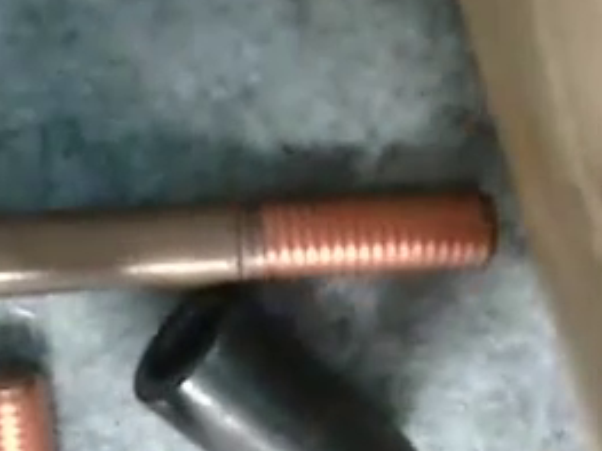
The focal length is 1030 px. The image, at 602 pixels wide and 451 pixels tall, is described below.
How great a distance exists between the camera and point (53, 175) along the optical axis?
0.111m

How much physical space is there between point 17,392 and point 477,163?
0.192 ft

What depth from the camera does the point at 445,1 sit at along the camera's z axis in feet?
0.340

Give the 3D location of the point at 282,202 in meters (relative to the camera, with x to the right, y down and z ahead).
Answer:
(-0.002, -0.002, 0.111)

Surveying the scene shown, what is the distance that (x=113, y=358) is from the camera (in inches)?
4.72

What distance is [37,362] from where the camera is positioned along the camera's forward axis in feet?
0.395

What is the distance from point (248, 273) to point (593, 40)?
42mm

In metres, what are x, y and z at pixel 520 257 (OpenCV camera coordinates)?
(0.024, 0.004, 0.115)

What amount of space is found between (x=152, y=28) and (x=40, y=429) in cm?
4.9

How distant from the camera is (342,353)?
11.9 centimetres

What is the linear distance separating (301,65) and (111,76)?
0.020 meters

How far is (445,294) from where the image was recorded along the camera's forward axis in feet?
0.379

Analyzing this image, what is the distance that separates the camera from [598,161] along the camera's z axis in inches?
4.39

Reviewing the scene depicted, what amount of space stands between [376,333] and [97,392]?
0.034 m

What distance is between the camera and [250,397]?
0.363ft

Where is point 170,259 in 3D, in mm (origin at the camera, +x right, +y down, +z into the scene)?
(-14, 4, 109)

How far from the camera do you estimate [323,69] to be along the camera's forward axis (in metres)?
0.106

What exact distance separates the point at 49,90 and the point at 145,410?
40mm
